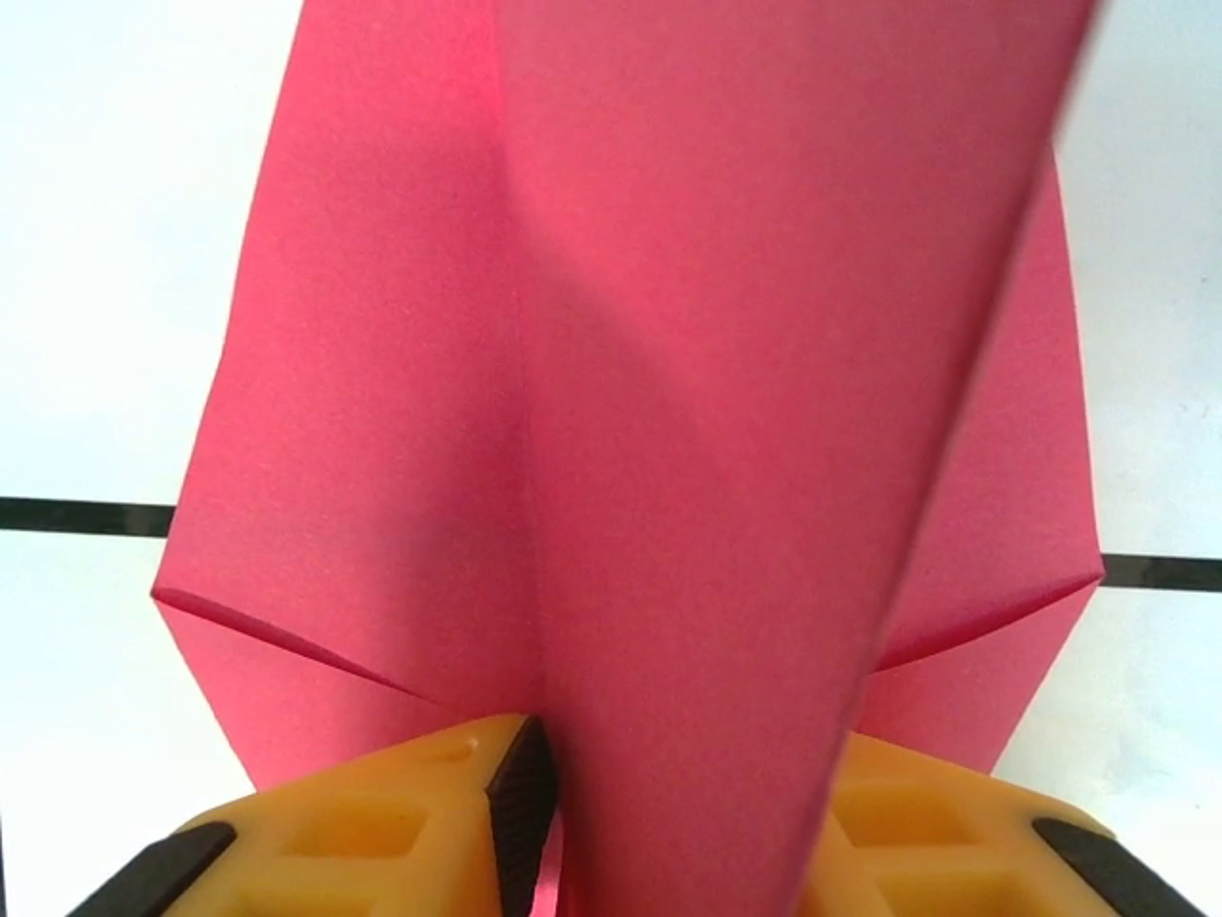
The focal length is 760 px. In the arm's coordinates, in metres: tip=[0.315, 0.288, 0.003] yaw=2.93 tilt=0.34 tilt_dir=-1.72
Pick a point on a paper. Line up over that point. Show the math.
Paper: at (617, 297)
Where the gripper would land: (627, 745)
Offset right in the picture ~ 0.001 m
Offset up in the picture ~ 0.052 m
Picture right, in the arm's axes = (cos(yaw), sin(yaw)) = (cos(2.93), sin(2.93)) = (-0.978, 0.210)
Picture up, in the arm's axes = (-sin(yaw), cos(yaw)) = (-0.210, -0.978)
Move = offset right * picture right + offset up * picture up = 0.001 * (-0.978, 0.210) + 0.052 * (-0.210, -0.978) = (-0.012, -0.051) m
New position = tip + move = (0.315, 0.288) + (-0.012, -0.051) = (0.303, 0.237) m
Length of the move = sqrt((-0.012)**2 + (-0.051)**2) = 0.052 m
Already lined up (within 0.02 m)? 0.052 >= 0.02, so no
